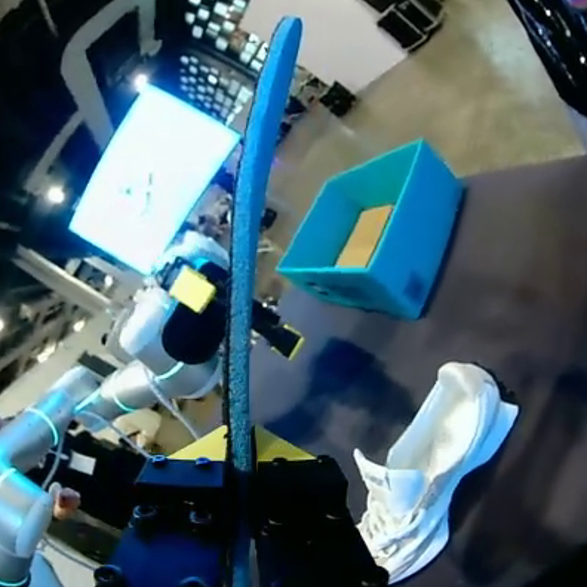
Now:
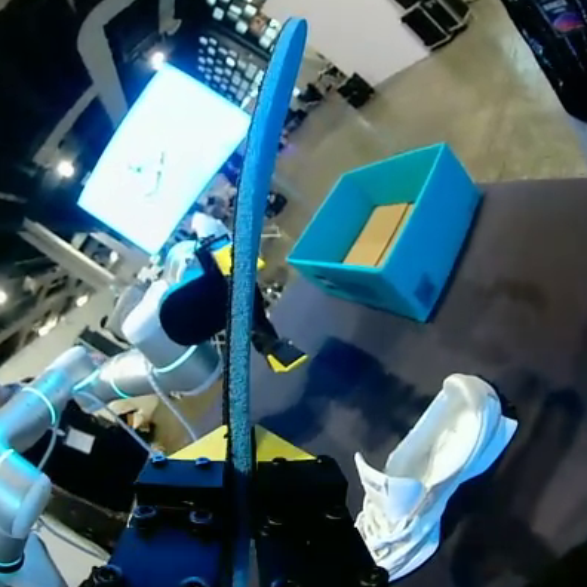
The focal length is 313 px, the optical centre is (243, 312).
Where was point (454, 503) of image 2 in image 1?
[460, 494]
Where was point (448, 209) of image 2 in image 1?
[431, 205]
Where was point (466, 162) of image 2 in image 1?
[449, 160]
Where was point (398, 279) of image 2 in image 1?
[387, 278]
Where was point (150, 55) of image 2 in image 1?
[133, 78]
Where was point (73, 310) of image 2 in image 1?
[70, 335]
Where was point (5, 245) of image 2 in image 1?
[0, 273]
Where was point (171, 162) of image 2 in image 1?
[159, 182]
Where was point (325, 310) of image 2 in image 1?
[318, 316]
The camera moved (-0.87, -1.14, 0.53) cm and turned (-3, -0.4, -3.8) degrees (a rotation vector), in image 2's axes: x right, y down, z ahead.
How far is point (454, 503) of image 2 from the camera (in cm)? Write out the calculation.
Match in image 1: (460, 494)
Lens distortion: too large to triangulate
Estimated depth: about 25.4 cm
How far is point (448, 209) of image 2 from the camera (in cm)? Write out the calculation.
Match in image 1: (431, 205)
Lens distortion: too large to triangulate
Estimated depth: about 43.0 cm
